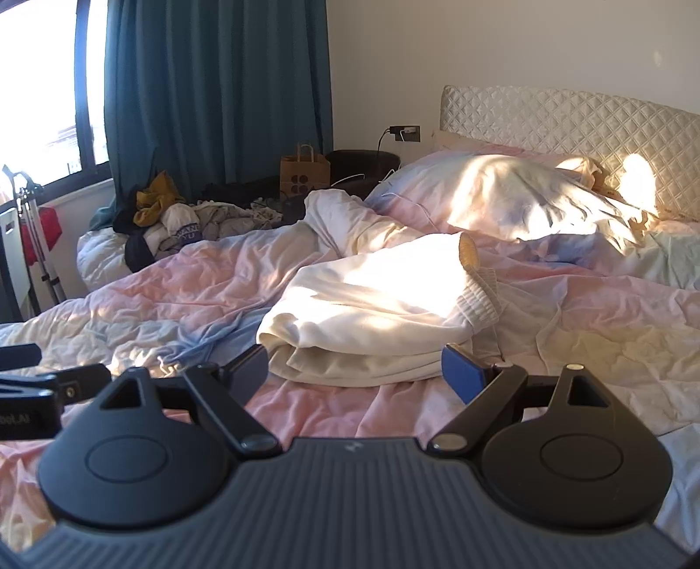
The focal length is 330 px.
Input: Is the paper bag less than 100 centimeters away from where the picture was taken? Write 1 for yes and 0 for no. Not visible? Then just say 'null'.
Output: 0
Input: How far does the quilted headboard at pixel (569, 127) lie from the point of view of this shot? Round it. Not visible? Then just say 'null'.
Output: 92 centimeters
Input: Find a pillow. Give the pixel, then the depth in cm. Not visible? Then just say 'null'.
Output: (516, 201), 69 centimeters
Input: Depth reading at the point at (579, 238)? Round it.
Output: 60 centimeters
